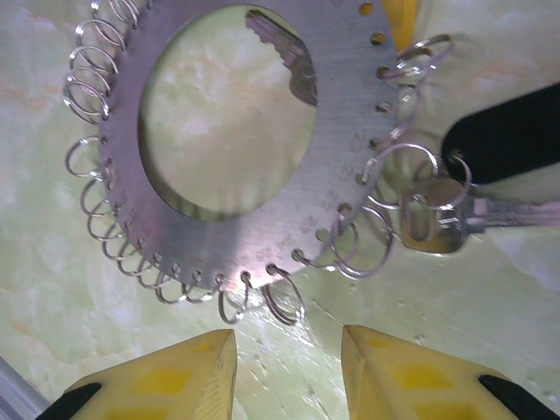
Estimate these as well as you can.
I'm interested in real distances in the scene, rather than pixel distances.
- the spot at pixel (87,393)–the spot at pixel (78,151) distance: 15.0 cm
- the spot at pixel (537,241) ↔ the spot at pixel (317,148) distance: 7.4 cm
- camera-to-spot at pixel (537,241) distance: 10.1 cm
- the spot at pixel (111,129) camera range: 16.7 cm
